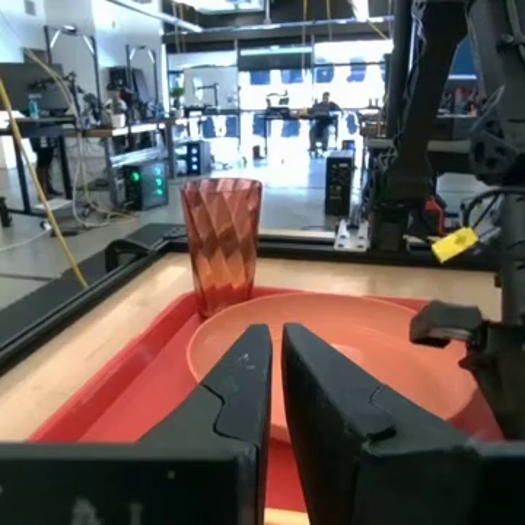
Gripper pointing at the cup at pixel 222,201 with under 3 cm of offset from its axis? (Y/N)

N

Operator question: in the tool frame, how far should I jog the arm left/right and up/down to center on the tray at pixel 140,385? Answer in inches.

Move 3.9 in to the left and 7.5 in down.

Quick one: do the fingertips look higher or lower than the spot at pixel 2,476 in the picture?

In the picture, the fingertips appear higher than the spot at pixel 2,476.

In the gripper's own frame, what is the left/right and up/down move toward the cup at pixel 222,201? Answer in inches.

To line the gripper up with the cup at pixel 222,201 in its own frame, it should move 1.1 in to the left and 1.8 in down.

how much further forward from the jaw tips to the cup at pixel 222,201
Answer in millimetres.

Estimated 380 mm.

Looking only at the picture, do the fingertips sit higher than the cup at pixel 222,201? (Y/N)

N.

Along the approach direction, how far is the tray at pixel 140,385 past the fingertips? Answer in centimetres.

About 26.6 cm.

